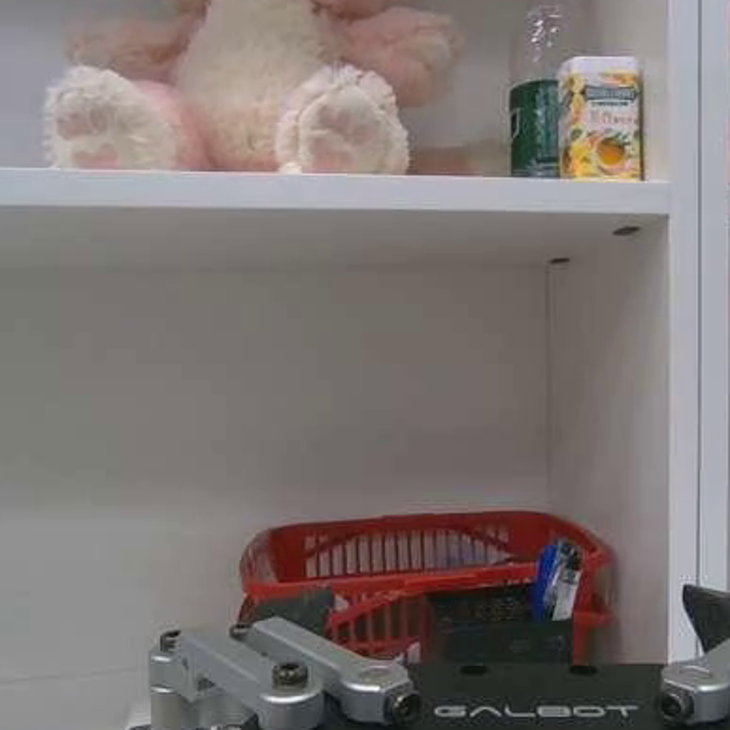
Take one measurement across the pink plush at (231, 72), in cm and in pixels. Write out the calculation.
Real size ≈ 22.7 cm
Opposite edges: (68, 72), (447, 72)
Size in pixels = 447 − 68 = 379 px
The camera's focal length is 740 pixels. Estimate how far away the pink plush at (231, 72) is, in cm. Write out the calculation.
Distance = focal length × real size ÷ size in pixels = 740 × 22.7 ÷ 379 = 44.3 cm
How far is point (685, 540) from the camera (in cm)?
43.2
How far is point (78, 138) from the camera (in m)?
0.382
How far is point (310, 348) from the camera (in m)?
0.610
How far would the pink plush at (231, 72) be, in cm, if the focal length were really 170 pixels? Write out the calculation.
Distance = focal length × real size ÷ size in pixels = 170 × 22.7 ÷ 379 = 10.2 cm
